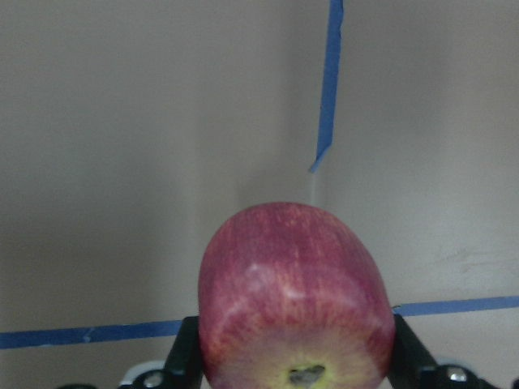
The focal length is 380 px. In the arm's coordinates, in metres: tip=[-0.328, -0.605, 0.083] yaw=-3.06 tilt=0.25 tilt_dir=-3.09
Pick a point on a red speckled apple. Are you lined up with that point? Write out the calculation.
Red speckled apple: at (296, 315)
Going straight down, the gripper lands at: (249, 270)
Error right in the image: about -0.008 m (measured parallel to the ground, though from here the point appears right of the landing spot)
Error up in the image: about 0.023 m (measured parallel to the ground, though from here the point appears below the landing spot)
Image right, in the arm's axes = (cos(yaw), sin(yaw)) = (cos(-3.06), sin(-3.06)) = (-0.997, -0.082)
Image up, in the arm's axes = (-sin(yaw), cos(yaw)) = (0.082, -0.997)
Move = error right * image right + error up * image up = -0.008 * (-0.997, -0.082) + 0.023 * (0.082, -0.997) = (0.010, -0.022) m
Goal = tip + move = (-0.328, -0.605) + (0.010, -0.022) = (-0.318, -0.627) m
Distance to move = sqrt(0.010^2 + (-0.022)^2) = 0.024 m
Lined up (within 0.02 m)? 0.024 >= 0.02, so no
